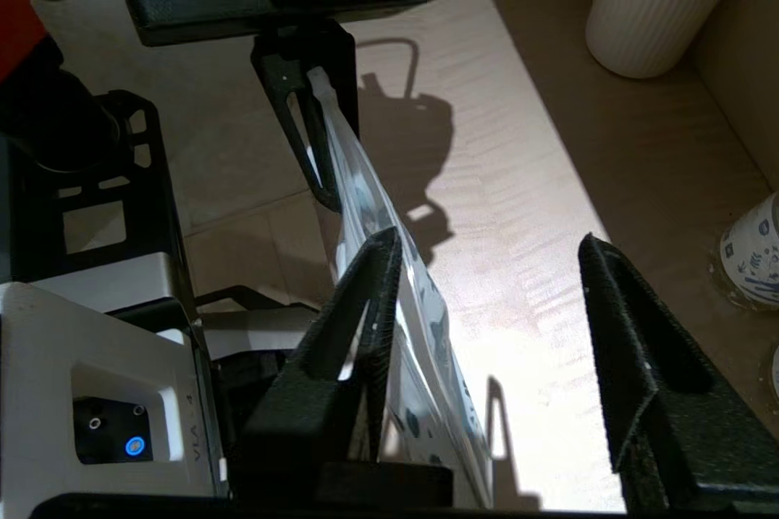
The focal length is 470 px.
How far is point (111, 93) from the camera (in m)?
0.548
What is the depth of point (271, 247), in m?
1.135
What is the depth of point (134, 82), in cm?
132.2
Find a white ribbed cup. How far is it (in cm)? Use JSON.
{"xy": [646, 30], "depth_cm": 37.5}
